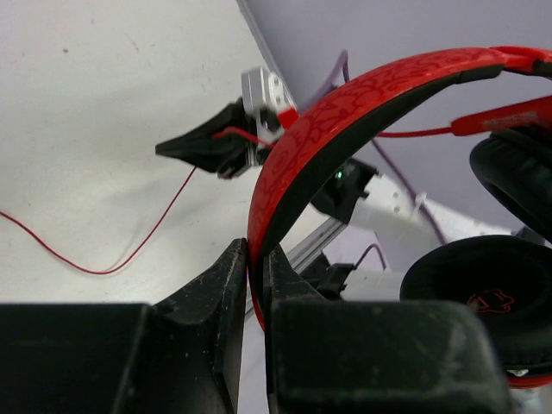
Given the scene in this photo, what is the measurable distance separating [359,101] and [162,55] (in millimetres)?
589

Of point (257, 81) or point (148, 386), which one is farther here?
point (257, 81)

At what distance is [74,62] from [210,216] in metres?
0.32

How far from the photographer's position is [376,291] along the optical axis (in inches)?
21.35

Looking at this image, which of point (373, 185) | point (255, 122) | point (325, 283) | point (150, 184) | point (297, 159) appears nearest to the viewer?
point (297, 159)

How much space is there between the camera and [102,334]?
0.03 m

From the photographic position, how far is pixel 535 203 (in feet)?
0.47

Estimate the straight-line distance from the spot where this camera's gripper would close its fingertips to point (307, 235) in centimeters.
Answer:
60.9

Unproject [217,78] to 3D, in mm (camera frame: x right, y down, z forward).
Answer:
(-103, -262, 670)

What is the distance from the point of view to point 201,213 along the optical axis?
0.60m

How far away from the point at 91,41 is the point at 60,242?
319 mm

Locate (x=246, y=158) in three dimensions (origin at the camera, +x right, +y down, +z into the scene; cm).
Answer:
(-2.7, -6.1, 39.5)

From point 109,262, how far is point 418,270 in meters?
0.45

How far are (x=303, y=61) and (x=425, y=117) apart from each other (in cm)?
30.0

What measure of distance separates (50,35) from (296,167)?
562 mm

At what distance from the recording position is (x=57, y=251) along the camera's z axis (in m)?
0.46

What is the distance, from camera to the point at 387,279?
543 millimetres

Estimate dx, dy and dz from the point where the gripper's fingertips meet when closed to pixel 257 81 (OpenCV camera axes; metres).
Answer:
(-0.006, -0.140, 0.174)

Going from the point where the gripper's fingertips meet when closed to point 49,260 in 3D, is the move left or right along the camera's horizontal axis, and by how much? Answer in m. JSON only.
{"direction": "left", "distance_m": 0.292}

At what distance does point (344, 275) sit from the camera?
1.971ft

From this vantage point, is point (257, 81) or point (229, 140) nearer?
point (257, 81)

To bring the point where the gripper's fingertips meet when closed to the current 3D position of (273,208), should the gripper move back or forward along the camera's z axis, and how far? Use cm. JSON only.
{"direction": "back", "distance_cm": 2.8}

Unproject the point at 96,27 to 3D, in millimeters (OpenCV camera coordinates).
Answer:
(-279, -295, 539)

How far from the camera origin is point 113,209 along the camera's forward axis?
1.686 feet

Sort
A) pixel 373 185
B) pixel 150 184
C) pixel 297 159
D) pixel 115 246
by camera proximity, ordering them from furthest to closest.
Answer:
pixel 150 184, pixel 115 246, pixel 373 185, pixel 297 159

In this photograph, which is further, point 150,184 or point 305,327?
point 150,184

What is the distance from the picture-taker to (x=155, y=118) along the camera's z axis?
577mm
